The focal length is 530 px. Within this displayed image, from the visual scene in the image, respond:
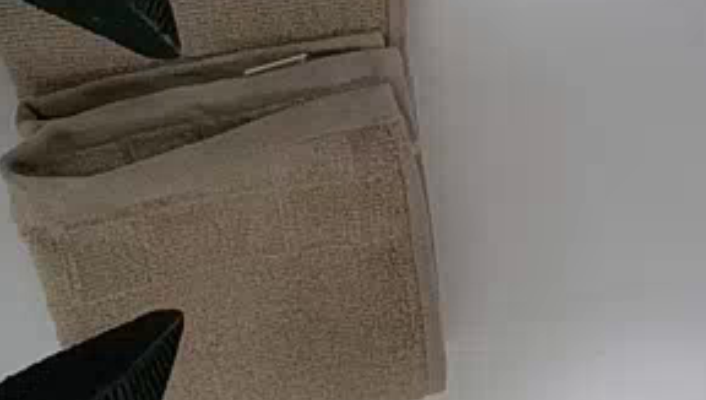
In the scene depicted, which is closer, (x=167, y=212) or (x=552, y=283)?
(x=167, y=212)

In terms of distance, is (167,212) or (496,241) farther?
(496,241)

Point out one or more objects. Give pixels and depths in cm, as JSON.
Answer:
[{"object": "small pale tag", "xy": [275, 65], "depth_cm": 22.9}]

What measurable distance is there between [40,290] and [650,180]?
0.320 meters

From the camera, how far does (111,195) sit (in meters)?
0.221

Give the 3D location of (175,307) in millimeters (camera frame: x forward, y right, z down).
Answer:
(245, -79, 48)

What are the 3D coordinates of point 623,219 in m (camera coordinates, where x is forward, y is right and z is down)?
(0.277, 0.146, 0.011)

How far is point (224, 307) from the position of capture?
248 mm

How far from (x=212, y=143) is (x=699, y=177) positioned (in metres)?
0.249

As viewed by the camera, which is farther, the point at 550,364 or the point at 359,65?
the point at 550,364

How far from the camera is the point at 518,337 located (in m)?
0.292

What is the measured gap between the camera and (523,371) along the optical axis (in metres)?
0.297

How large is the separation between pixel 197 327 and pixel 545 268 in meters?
0.179

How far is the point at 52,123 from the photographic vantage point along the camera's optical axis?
0.718ft

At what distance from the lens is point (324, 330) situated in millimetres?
252

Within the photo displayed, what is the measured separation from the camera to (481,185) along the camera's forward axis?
27.0 centimetres

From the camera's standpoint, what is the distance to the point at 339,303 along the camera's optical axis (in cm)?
24.8
